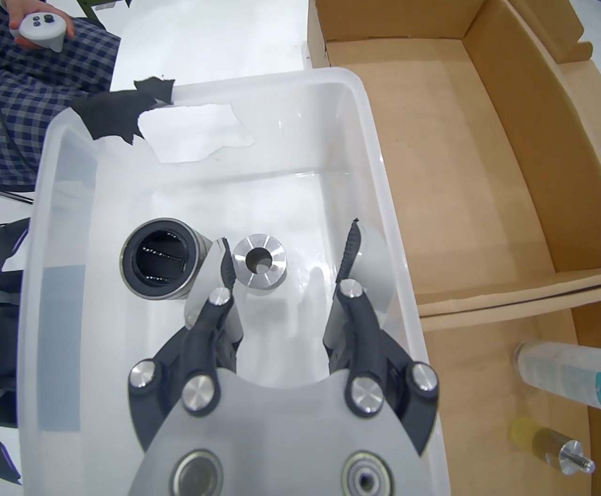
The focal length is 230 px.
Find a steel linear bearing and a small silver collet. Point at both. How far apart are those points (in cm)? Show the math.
Steel linear bearing: pixel (160, 264), depth ≈ 16.4 cm
Small silver collet: pixel (259, 266), depth ≈ 16.5 cm
Difference in the image plane ≈ 7.3 cm
Depth difference = 16.5 − 16.4 = 0.1 cm
Total distance = √(difference in the image plane² + depth difference²) = √(7.3² + 0.1²) = 7.3 cm
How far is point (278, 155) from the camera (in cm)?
20.0
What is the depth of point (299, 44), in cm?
26.9
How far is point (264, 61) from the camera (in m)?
0.26
